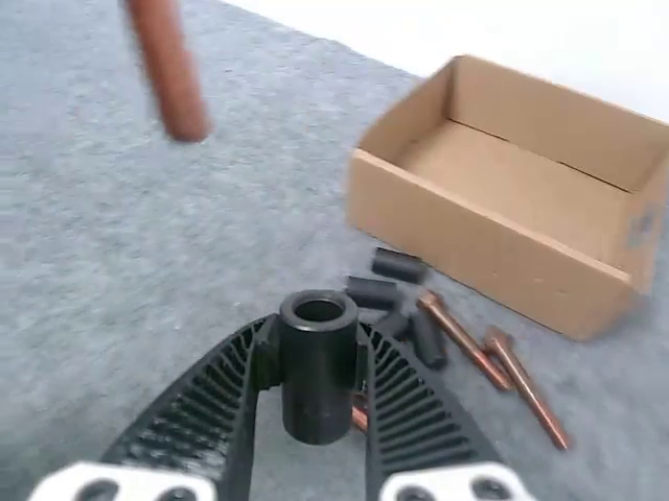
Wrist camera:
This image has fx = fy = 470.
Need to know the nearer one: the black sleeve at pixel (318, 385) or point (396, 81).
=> The black sleeve at pixel (318, 385) is closer.
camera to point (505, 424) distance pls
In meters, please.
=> It's 0.271 meters away.
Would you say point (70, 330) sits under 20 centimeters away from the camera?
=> no
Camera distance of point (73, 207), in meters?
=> Depth: 0.353 meters.
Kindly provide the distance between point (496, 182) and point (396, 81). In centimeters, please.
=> Roughly 17.6 centimeters in a straight line.
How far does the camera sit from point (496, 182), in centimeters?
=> Point (496, 182) sits about 40.8 centimeters away.
